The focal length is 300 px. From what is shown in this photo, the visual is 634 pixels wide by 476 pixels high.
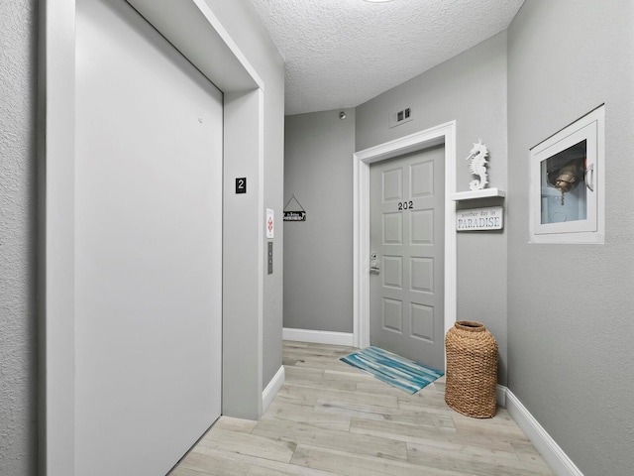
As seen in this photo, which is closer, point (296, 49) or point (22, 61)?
point (22, 61)

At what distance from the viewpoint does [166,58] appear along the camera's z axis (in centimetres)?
139

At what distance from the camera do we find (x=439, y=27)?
6.52 ft

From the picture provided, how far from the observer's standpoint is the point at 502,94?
206cm

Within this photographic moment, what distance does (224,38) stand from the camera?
1392 millimetres

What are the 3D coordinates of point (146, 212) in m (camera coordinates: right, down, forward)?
(-0.71, -0.11, 1.25)

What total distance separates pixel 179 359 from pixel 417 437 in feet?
4.46

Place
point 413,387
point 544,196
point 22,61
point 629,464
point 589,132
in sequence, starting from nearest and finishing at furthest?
point 22,61 < point 629,464 < point 589,132 < point 544,196 < point 413,387

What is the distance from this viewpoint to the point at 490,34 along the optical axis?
208 centimetres

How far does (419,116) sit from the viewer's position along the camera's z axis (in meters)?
2.55

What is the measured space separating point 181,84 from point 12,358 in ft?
4.38

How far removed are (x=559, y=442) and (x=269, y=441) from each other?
143 centimetres

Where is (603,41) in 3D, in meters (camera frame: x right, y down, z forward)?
(1.11, -0.76, 1.17)

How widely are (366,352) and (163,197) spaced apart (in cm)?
238

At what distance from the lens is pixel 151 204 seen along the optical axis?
1281 millimetres

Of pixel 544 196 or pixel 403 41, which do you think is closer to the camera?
pixel 544 196

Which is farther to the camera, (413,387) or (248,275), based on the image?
(413,387)

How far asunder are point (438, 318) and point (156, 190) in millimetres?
2297

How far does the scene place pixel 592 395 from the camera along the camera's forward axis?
1221mm

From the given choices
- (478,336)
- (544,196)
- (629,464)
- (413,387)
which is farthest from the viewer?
(413,387)

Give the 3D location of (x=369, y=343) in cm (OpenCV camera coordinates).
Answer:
(54, 110, 314)

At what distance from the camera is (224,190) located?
1853 millimetres

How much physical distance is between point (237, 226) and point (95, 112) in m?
0.91
